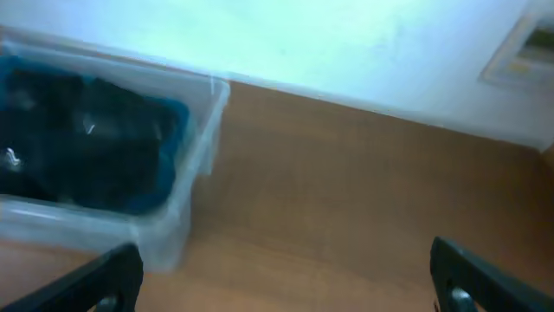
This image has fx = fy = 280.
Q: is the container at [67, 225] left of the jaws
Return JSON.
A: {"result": true}
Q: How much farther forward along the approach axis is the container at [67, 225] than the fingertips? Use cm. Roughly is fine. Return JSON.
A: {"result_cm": 14}
